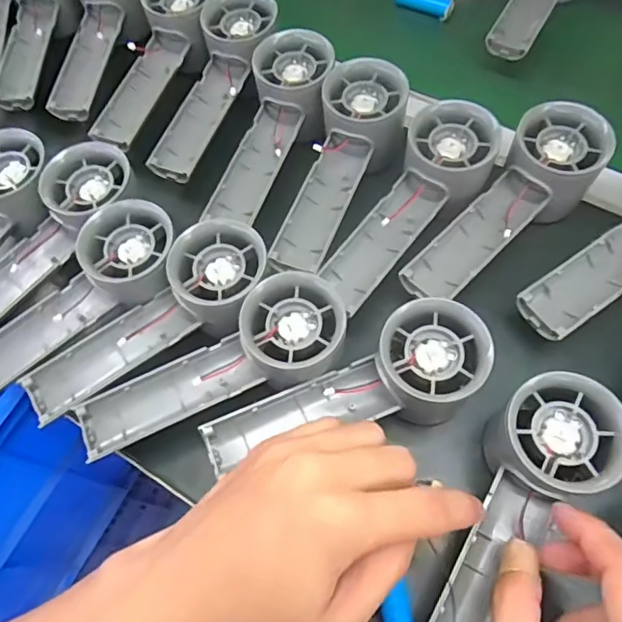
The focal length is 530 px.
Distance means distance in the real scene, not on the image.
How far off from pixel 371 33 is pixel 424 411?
0.418m

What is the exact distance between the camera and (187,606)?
18.9 centimetres

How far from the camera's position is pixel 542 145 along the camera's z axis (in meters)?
0.335

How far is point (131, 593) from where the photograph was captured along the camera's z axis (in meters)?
0.203

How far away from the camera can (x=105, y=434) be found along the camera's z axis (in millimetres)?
299

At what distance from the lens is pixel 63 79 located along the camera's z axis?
41.0 centimetres

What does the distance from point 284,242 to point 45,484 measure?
39.5cm

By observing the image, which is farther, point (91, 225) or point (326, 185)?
point (326, 185)

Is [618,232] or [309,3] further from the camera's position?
[309,3]

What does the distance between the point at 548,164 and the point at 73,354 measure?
31.2cm

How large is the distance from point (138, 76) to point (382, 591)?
387 millimetres

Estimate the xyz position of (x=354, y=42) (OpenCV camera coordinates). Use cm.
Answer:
(4.6, -28.1, 55.2)

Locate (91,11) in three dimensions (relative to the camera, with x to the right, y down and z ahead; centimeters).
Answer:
(-18.0, -24.5, 43.1)

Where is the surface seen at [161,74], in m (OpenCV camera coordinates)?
(-0.115, -0.182, 0.406)

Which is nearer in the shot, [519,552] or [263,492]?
[263,492]

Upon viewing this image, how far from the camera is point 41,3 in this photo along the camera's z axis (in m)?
0.433

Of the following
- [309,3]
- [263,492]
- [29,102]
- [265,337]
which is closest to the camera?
[263,492]

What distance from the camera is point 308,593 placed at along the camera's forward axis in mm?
186

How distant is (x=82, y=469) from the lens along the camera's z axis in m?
0.574

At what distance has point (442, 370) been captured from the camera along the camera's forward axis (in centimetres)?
28.1

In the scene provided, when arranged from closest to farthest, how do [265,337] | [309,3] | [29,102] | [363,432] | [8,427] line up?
1. [363,432]
2. [265,337]
3. [29,102]
4. [8,427]
5. [309,3]

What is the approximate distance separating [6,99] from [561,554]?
47.2 centimetres

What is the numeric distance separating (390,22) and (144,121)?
29.8 cm
